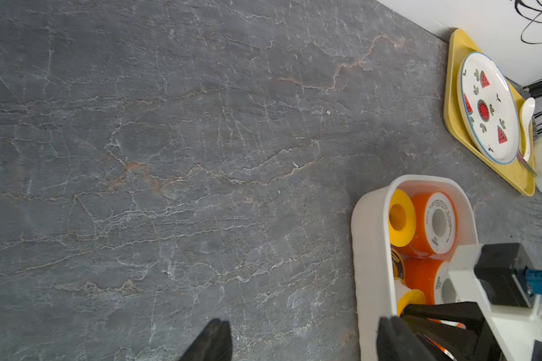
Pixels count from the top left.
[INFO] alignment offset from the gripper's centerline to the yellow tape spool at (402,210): right 11.1 centimeters and down 10.1 centimeters
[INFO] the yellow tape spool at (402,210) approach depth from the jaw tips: 20.7 centimeters
